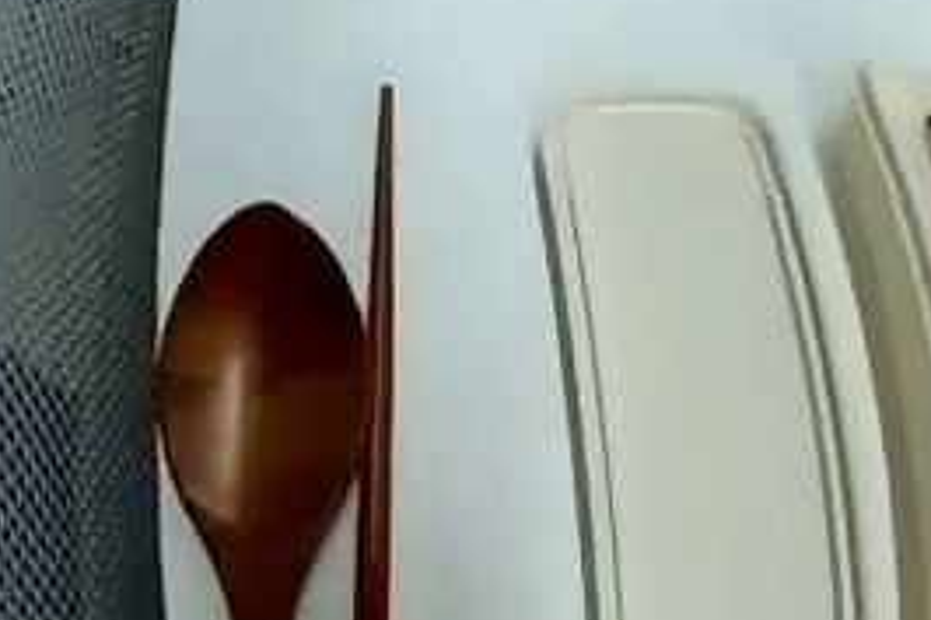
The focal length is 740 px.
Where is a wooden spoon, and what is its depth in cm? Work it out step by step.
Location: (264, 359)
Edges: (166, 455), (358, 455)
Span in pixels = 358 - 166 = 192 px
True span ≈ 3.5 cm
Distance = focal length * true span / span in pixels = 740 * 3.5 / 192 = 13.5 cm
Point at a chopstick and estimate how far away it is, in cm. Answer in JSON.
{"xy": [372, 516], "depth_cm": 13.5}
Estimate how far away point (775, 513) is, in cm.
12.8
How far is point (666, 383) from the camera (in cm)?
13.7
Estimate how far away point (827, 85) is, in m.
0.154
